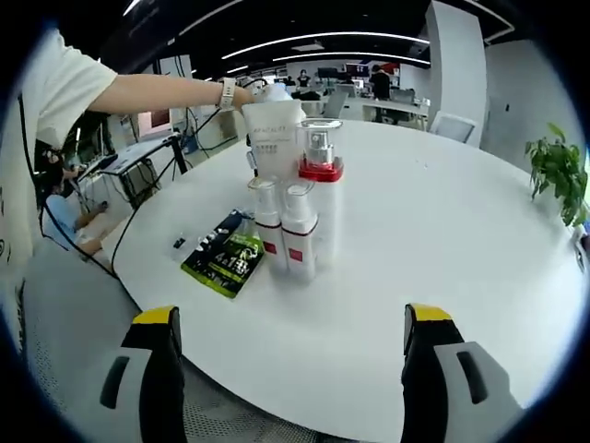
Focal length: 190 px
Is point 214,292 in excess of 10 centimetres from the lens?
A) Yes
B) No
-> A)
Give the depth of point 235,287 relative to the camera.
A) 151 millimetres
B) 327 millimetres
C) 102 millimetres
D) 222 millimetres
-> D)
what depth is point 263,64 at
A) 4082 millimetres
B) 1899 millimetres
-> A)
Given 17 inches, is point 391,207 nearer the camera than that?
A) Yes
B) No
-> A)
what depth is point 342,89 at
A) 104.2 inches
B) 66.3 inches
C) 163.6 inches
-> A)
